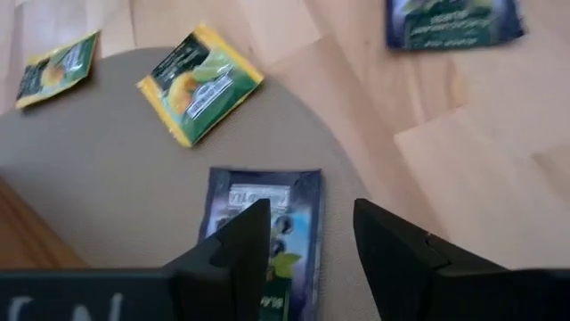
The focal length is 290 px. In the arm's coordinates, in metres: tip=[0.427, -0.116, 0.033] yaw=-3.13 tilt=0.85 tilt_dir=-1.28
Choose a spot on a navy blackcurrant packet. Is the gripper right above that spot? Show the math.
Navy blackcurrant packet: at (291, 188)
Spot straight below the gripper: (328, 230)
Error right in the picture ≈ -0.017 m
Error up in the picture ≈ 0.021 m
Picture right, in the arm's axes = (cos(yaw), sin(yaw)) = (cos(-3.13), sin(-3.13)) = (-1.000, -0.012)
Picture up, in the arm's axes = (-sin(yaw), cos(yaw)) = (0.012, -1.000)
Move = error right · picture right + error up · picture up = -0.017 · (-1.000, -0.012) + 0.021 · (0.012, -1.000) = (0.017, -0.021) m
New position = tip + move = (0.427, -0.116) + (0.017, -0.021) = (0.444, -0.137) m
Length of the move = √(0.017² + (-0.021)²) = 0.027 m
Lined up (within 0.02 m)? 0.027 ≥ 0.02, so no
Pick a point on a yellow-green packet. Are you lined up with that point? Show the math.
Yellow-green packet: at (205, 78)
Spot straight below the gripper: (328, 230)
Error right in the picture ≈ -0.071 m
Error up in the picture ≈ 0.099 m
Picture right, in the arm's axes = (cos(yaw), sin(yaw)) = (cos(-3.13), sin(-3.13)) = (-1.000, -0.012)
Picture up, in the arm's axes = (-sin(yaw), cos(yaw)) = (0.012, -1.000)
Move = error right · picture right + error up · picture up = -0.071 · (-1.000, -0.012) + 0.099 · (0.012, -1.000) = (0.072, -0.098) m
New position = tip + move = (0.427, -0.116) + (0.072, -0.098) = (0.499, -0.214) m
Length of the move = √(0.072² + (-0.098)²) = 0.122 m
Lined up (within 0.02 m)? 0.122 ≥ 0.02, so no
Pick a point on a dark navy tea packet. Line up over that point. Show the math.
Dark navy tea packet: at (440, 25)
Spot straight below the gripper: (328, 230)
Error right in the picture ≈ 0.069 m
Error up in the picture ≈ 0.104 m
Picture right, in the arm's axes = (cos(yaw), sin(yaw)) = (cos(-3.13), sin(-3.13)) = (-1.000, -0.012)
Picture up, in the arm's axes = (-sin(yaw), cos(yaw)) = (0.012, -1.000)
Move = error right · picture right + error up · picture up = 0.069 · (-1.000, -0.012) + 0.104 · (0.012, -1.000) = (-0.068, -0.105) m
New position = tip + move = (0.427, -0.116) + (-0.068, -0.105) = (0.359, -0.221) m
Length of the move = √((-0.068)² + (-0.105)²) = 0.125 m
Lined up already (within 0.02 m)? 0.125 ≥ 0.02, so no
